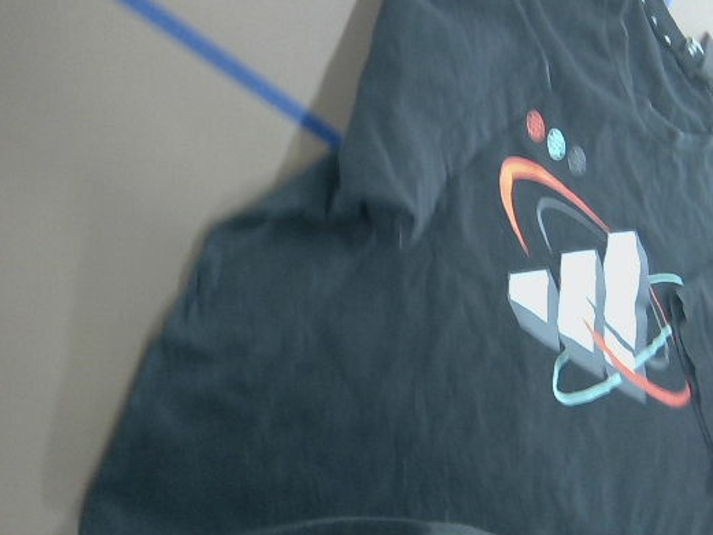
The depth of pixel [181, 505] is 31 centimetres.
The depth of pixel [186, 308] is 31 centimetres.
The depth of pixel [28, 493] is 28 centimetres.
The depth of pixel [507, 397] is 41 centimetres.
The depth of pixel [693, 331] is 50 centimetres.
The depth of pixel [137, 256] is 30 centimetres.
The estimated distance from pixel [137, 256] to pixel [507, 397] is 24 centimetres.
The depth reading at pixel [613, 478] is 45 centimetres.
